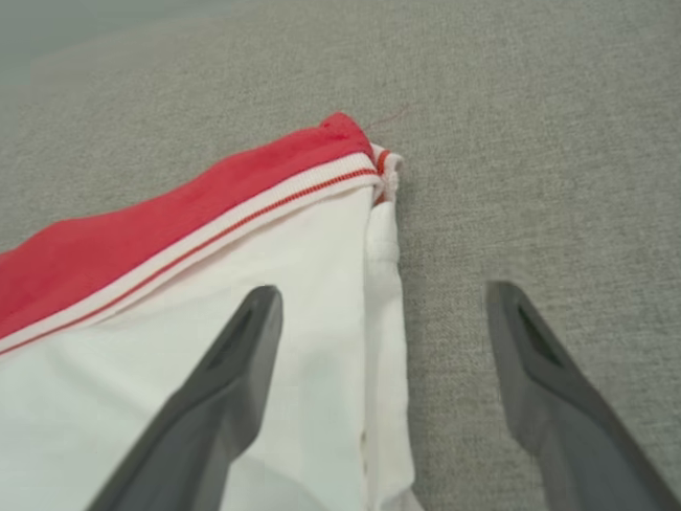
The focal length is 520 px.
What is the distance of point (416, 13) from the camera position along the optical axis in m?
0.255

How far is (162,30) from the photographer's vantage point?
0.360m

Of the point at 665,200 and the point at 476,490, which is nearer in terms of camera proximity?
the point at 476,490

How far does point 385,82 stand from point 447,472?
160 millimetres

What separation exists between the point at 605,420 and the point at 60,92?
356 mm

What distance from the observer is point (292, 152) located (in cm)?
18.2

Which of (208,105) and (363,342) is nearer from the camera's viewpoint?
(363,342)

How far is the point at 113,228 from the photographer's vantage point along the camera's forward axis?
19.4 centimetres

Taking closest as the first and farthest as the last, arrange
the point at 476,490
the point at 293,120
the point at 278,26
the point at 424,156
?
the point at 476,490 < the point at 424,156 < the point at 293,120 < the point at 278,26

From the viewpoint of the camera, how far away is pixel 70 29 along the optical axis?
72.5cm

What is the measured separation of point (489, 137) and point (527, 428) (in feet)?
0.402

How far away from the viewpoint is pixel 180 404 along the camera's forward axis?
78 mm

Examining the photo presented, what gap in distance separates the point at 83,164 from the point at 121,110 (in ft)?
0.144

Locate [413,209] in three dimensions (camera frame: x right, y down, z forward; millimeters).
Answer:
(24, -15, 171)

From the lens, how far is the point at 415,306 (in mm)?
149

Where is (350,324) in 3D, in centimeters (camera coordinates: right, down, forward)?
(0.3, 1.9, 14.1)

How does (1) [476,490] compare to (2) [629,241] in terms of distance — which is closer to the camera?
(1) [476,490]

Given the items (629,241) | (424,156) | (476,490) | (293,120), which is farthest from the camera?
(293,120)

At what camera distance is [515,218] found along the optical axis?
0.514 feet

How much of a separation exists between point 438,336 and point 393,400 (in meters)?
0.023

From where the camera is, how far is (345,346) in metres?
0.138

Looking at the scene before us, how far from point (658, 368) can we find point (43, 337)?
0.592 ft

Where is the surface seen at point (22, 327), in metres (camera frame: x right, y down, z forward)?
(-0.108, 0.025, 0.179)
